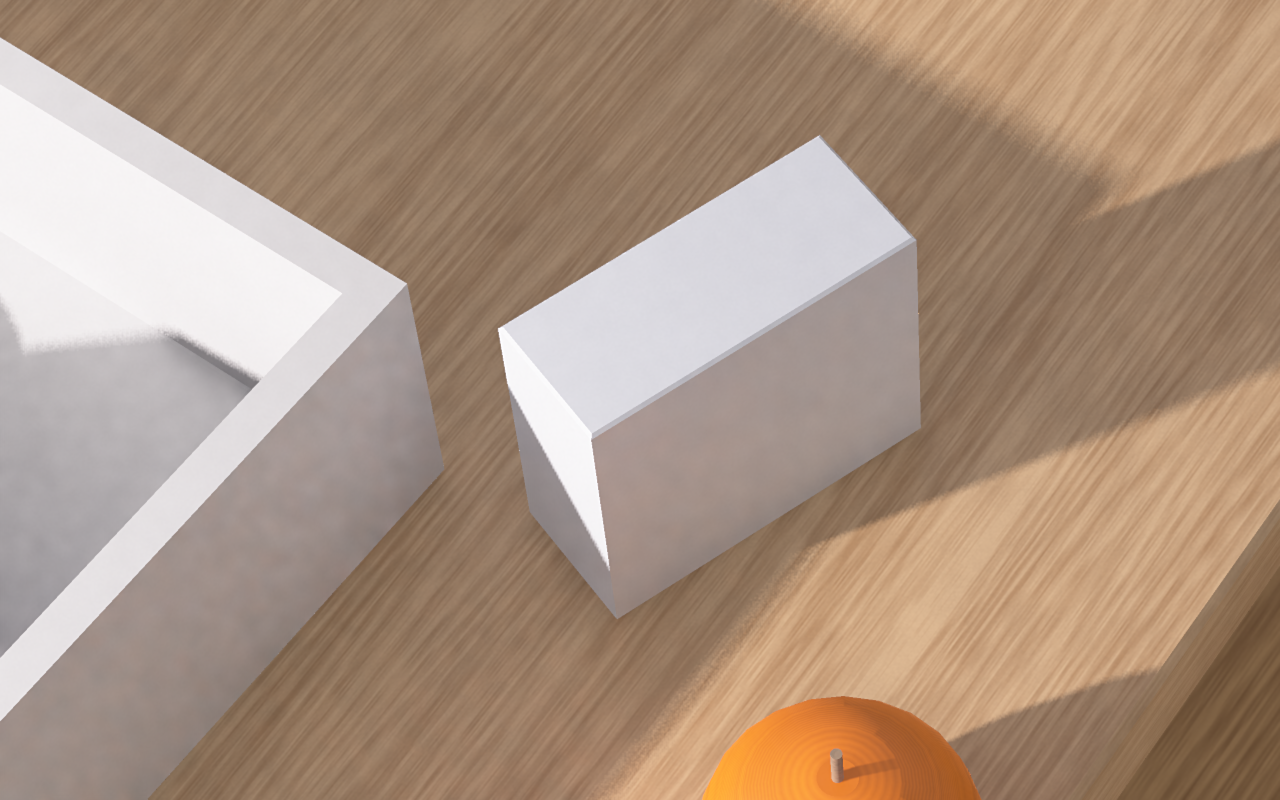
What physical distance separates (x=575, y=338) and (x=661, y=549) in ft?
0.21

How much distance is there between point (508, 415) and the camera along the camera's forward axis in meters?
0.97

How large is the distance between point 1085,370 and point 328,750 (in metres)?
0.20

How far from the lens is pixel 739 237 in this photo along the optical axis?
897 millimetres

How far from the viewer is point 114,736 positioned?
0.89 meters

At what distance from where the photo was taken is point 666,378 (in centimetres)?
87.9

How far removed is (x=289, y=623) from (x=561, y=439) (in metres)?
0.09

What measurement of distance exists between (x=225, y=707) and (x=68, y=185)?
0.416 feet

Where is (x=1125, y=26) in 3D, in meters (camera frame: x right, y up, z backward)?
(0.119, 0.092, -1.018)

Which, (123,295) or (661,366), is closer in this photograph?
(661,366)

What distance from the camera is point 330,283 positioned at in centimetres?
89.9

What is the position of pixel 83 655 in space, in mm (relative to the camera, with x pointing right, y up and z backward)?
(-115, -53, -860)

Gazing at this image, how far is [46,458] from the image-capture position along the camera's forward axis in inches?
38.02

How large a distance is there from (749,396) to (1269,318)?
0.14 metres

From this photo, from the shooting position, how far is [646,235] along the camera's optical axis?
0.99 metres

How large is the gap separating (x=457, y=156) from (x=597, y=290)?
128mm

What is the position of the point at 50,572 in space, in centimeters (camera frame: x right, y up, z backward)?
(-13.5, -3.9, -94.8)

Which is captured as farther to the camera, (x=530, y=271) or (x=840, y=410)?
(x=530, y=271)

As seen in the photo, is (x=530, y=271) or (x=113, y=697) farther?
(x=530, y=271)

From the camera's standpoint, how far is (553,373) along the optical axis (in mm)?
881

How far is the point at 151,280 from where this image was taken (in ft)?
3.16
